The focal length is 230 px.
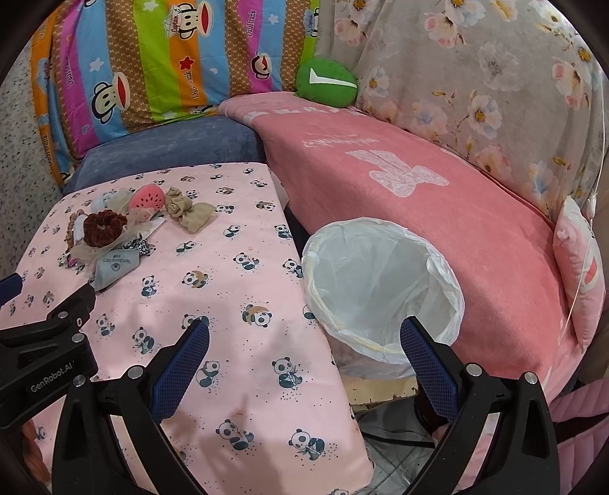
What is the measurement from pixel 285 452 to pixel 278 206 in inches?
15.31

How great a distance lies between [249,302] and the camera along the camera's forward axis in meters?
0.29

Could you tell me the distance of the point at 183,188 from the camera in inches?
17.58

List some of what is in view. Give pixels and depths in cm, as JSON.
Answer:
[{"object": "white liner", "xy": [381, 282], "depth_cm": 48.1}, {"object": "green cushion", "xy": [327, 82], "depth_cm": 102.0}, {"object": "pink-blanketed sofa", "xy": [438, 198], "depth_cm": 48.2}]

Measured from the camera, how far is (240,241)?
0.36 metres

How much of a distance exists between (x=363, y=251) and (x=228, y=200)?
277 mm

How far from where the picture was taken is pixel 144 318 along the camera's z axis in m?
0.24

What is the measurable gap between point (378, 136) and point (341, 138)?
202 mm

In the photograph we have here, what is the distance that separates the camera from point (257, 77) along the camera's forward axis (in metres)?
0.93

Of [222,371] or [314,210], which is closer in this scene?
[222,371]

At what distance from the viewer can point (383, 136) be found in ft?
2.55

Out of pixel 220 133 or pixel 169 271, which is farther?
pixel 220 133

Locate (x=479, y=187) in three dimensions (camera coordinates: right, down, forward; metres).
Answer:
(0.569, -0.225, 0.596)

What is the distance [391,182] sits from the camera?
0.48 metres

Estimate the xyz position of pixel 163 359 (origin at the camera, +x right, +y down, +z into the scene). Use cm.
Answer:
(-5.4, 3.9, 7.2)

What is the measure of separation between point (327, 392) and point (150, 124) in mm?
1176

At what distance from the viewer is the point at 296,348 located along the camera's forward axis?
251 mm

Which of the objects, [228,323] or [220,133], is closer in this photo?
[228,323]
